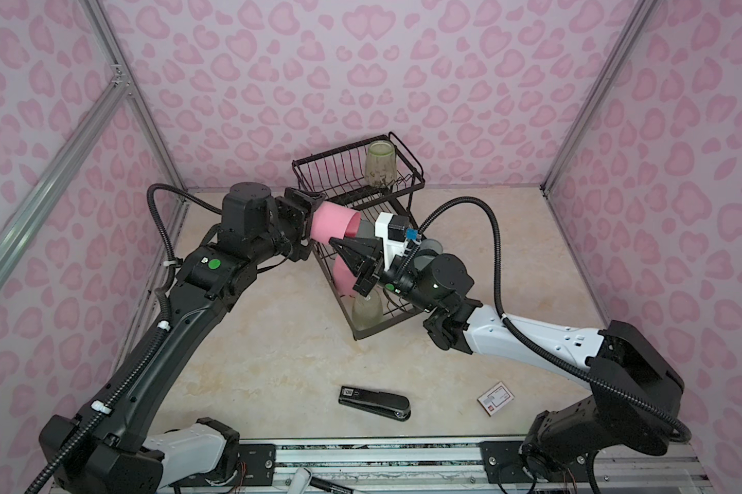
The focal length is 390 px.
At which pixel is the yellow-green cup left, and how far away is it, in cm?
(381, 155), 91.2 cm
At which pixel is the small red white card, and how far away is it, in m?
(498, 396), 0.822 m
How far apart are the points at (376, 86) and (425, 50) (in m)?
0.147
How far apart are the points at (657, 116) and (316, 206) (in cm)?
79.0
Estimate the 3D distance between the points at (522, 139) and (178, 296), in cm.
103.4
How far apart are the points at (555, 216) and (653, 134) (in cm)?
40.1
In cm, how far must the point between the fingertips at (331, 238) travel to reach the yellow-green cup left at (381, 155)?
33.2
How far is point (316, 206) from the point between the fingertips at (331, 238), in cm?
6.4
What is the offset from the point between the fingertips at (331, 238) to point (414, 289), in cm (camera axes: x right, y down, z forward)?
13.7, 8.0, -3.4
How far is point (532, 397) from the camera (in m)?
0.829
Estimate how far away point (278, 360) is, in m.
0.883
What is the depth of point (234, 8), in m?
0.857
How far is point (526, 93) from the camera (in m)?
1.017
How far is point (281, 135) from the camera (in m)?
1.114
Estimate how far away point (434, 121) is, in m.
1.084
